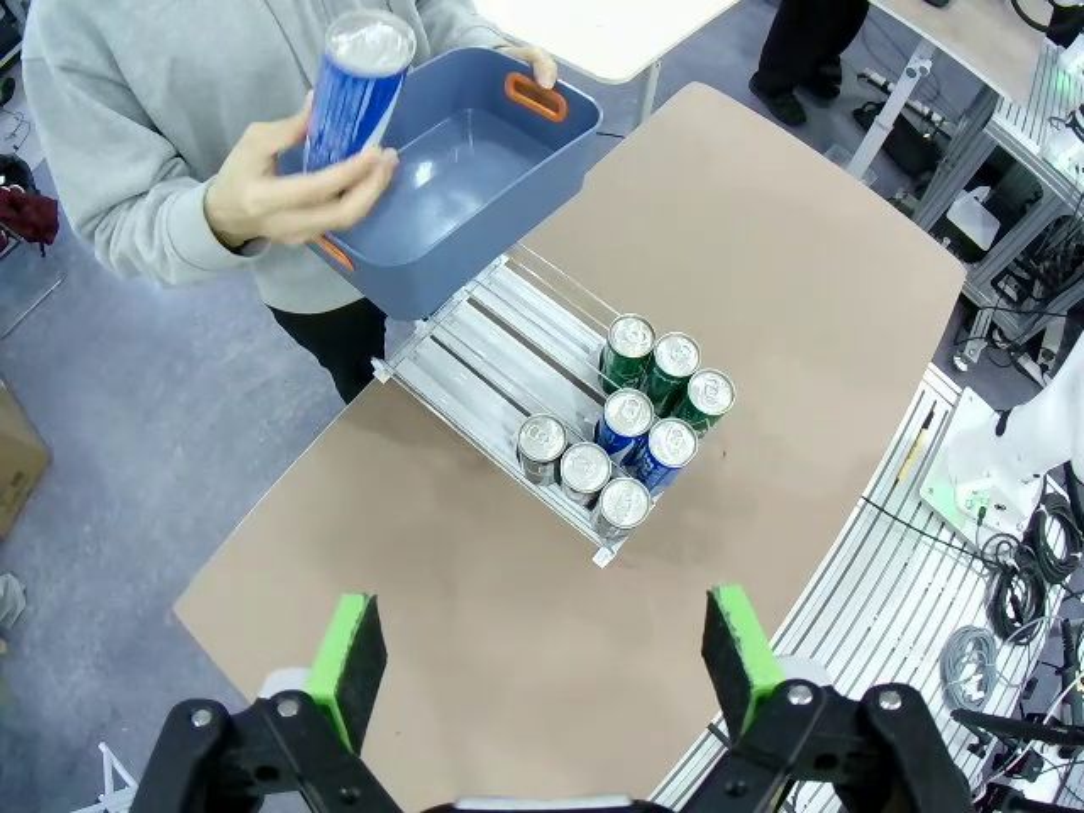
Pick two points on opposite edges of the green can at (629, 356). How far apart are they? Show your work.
Real size ≈ 5.1 cm
Edges: (603, 348), (648, 363)
Apparent size = sqrt((648 - 603)^2 + (363 - 348)^2) = 47 px
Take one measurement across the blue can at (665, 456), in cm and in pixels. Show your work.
Real size ≈ 4.8 cm
Edges: (647, 438), (680, 471)
Apparent size = sqrt((680 - 647)^2 + (471 - 438)^2) = 47 px
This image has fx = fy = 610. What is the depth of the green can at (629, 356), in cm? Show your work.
Depth = focal length * real size / apparent size = 610 * 5.1 / 47 = 66.2 cm
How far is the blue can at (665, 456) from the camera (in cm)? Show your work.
Depth = focal length * real size / apparent size = 610 * 4.8 / 47 = 62.3 cm
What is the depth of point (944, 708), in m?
0.74
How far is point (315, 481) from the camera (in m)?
0.73
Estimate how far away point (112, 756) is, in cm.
128.9
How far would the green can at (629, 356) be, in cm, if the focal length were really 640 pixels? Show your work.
Depth = focal length * real size / apparent size = 640 * 5.1 / 47 = 69.4 cm
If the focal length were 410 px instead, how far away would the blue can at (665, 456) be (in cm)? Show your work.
Depth = focal length * real size / apparent size = 410 * 4.8 / 47 = 41.9 cm
